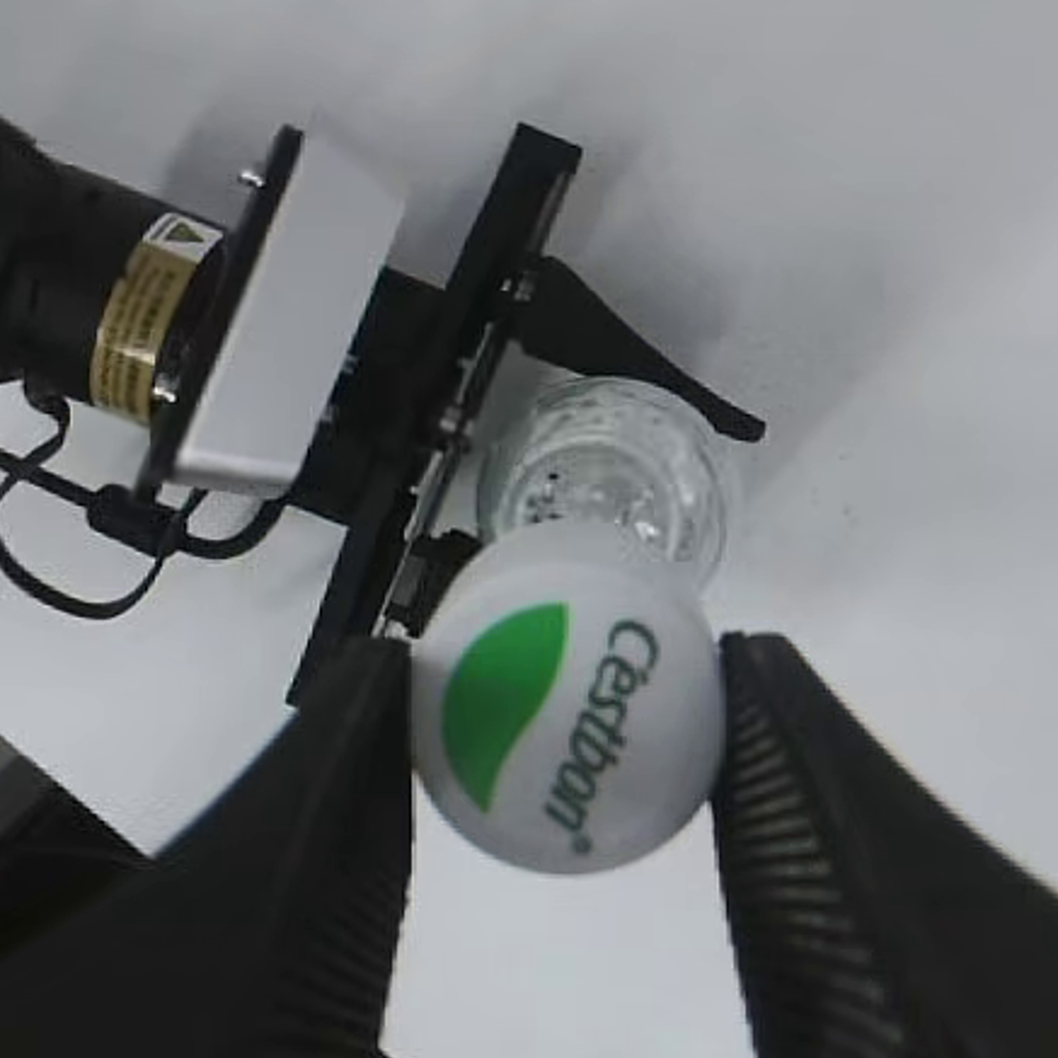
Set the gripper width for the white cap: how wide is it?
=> About 2.9 centimeters.
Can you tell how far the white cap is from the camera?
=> About 10.9 centimeters.
